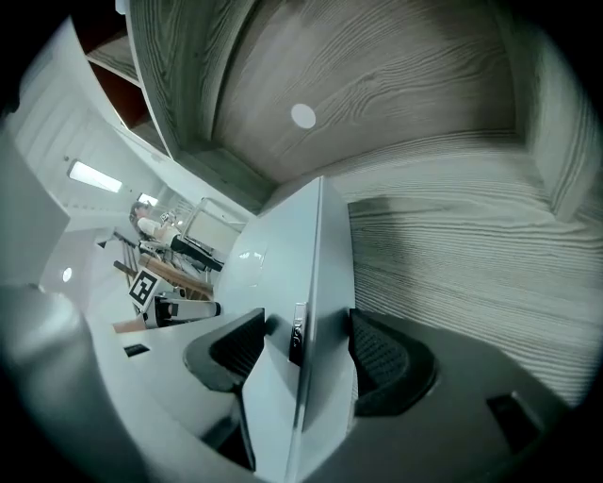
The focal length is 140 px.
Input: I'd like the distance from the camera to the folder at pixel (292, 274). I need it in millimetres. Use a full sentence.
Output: The camera is separated from the folder at pixel (292, 274) by 102 millimetres.
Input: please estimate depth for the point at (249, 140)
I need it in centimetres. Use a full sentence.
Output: From the viewpoint of this photo, the point at (249, 140) is 32.1 centimetres away.
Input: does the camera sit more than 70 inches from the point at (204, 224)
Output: no
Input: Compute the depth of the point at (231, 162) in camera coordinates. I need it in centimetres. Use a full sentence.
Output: The camera is separated from the point at (231, 162) by 41.5 centimetres.
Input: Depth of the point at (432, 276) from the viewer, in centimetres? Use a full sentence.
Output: Looking through the camera, the point at (432, 276) is about 8.6 centimetres away.
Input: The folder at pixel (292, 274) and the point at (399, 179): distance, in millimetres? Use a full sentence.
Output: A string stretched from the folder at pixel (292, 274) to the point at (399, 179) would measure 166 millimetres.
